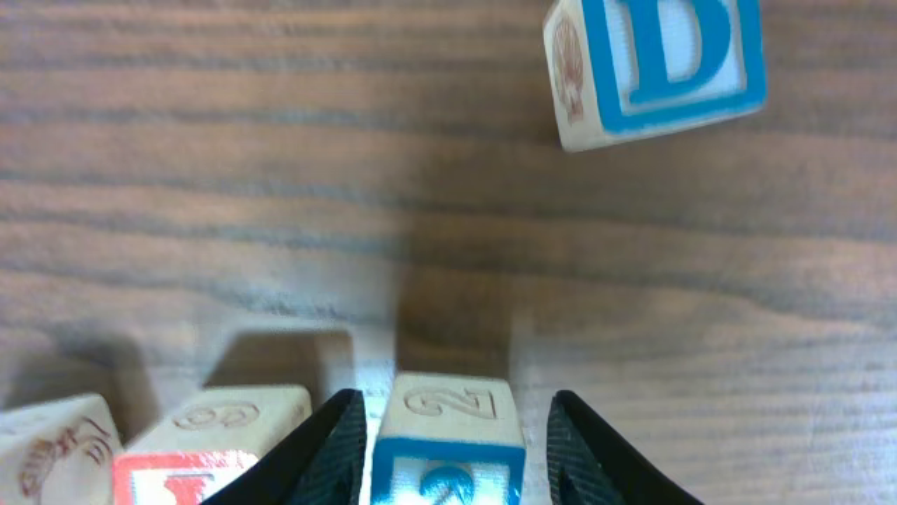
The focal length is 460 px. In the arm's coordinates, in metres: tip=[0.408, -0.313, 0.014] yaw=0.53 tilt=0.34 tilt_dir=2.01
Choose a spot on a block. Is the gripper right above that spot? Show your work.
Block: pixel (450, 449)
Going straight down, the gripper lands at: (446, 414)
Gap right in the image ≈ 0.000 m
Gap up in the image ≈ -0.002 m
Image right, in the arm's axes = (cos(yaw), sin(yaw)) = (cos(0.53), sin(0.53)) = (0.863, 0.506)
Image up, in the arm's axes = (-sin(yaw), cos(yaw)) = (-0.506, 0.863)
Move = gap right · image right + gap up · image up = 0.000 · (0.863, 0.506) + (-0.002) · (-0.506, 0.863) = (0.001, -0.002) m
Goal = tip + move = (0.408, -0.313) + (0.001, -0.002) = (0.409, -0.315) m
Length of the move = √(0.001² + (-0.002)²) = 0.002 m
Lined up (within 0.02 m)? 0.002 < 0.02, so yes
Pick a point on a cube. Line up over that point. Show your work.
Cube: pixel (60, 446)
Going straight down, the gripper lands at: (446, 414)
Gap right in the image ≈ -0.087 m
Gap up in the image ≈ -0.012 m
Image right, in the arm's axes = (cos(yaw), sin(yaw)) = (cos(0.53), sin(0.53)) = (0.863, 0.506)
Image up, in the arm's axes = (-sin(yaw), cos(yaw)) = (-0.506, 0.863)
Move = gap right · image right + gap up · image up = -0.087 · (0.863, 0.506) + (-0.012) · (-0.506, 0.863) = (-0.069, -0.054) m
Goal = tip + move = (0.408, -0.313) + (-0.069, -0.054) = (0.339, -0.367) m
Length of the move = √((-0.069)² + (-0.054)²) = 0.088 m
Lined up already (within 0.02 m)? 0.088 ≥ 0.02, so no
